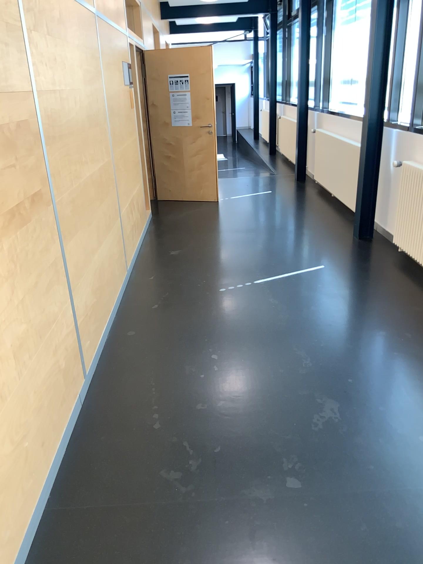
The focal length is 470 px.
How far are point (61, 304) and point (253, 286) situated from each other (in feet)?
6.34

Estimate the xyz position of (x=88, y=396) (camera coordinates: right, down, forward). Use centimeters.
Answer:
(-66, 65, 252)

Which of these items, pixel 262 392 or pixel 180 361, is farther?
pixel 180 361

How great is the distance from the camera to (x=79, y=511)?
1.86 metres

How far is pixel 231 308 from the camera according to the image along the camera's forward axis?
11.4ft

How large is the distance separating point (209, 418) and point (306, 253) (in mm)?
2524

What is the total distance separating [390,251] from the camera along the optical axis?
4.48 meters

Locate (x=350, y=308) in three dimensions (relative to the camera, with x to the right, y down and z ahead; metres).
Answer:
(1.01, 0.24, 3.39)

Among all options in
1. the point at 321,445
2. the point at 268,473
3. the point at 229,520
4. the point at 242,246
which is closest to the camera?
the point at 229,520

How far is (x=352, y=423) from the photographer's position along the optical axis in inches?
88.6

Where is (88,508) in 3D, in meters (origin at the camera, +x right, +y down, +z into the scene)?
(-0.49, 0.93, 1.87)

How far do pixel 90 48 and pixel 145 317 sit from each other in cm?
186

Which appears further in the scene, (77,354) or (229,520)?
(77,354)

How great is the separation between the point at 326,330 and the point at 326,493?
1.36m

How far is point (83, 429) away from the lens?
229cm

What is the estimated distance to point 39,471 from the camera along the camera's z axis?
1.89 metres

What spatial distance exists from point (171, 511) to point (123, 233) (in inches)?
101

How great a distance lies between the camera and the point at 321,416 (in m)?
2.31

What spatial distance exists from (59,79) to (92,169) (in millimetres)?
695

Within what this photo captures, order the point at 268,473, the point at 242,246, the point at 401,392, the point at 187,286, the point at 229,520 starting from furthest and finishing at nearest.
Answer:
1. the point at 242,246
2. the point at 187,286
3. the point at 401,392
4. the point at 268,473
5. the point at 229,520

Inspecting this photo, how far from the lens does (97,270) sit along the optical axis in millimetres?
2982

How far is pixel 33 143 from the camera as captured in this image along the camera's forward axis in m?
1.93

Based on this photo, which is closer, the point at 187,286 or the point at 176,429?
the point at 176,429
